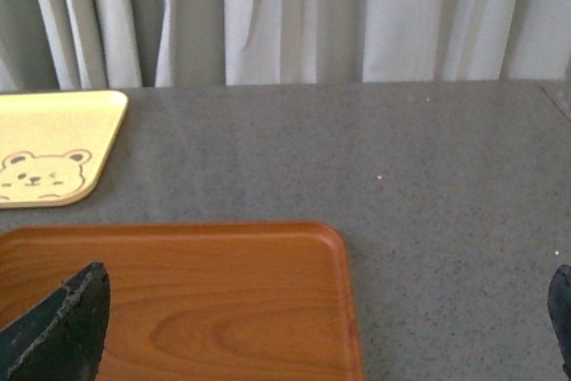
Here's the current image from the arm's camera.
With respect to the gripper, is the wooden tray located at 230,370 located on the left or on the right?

Left.

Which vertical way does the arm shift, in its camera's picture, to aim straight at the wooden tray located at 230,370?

Down.

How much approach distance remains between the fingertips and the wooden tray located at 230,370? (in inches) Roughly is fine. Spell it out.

Six inches.

